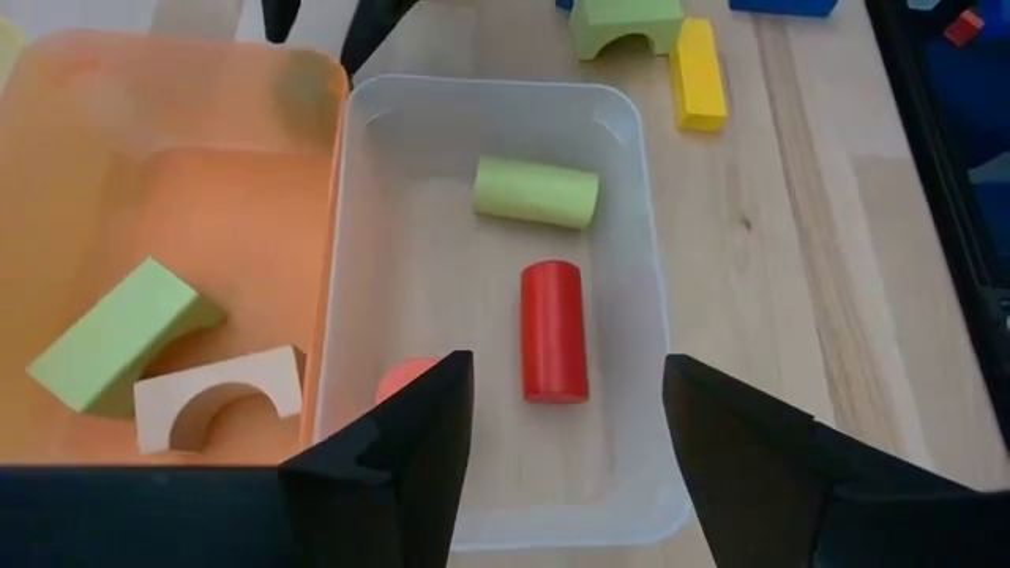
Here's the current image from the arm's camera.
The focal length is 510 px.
Give the depth of the orange bin near (95, 205) relative to the camera.
Somewhere near 23.8cm.

Could a parallel gripper set to 1cm close around the pale green cylinder near (537, 193)? Write 1 for yes and 0 for no.
0

Straight-line distance, the tan arch near (216, 401) to the pale green cylinder near (537, 193)?
Around 16.9cm.

How far does the pale green cylinder near (537, 193) extend at its longest?
Around 5.9cm, longest side.

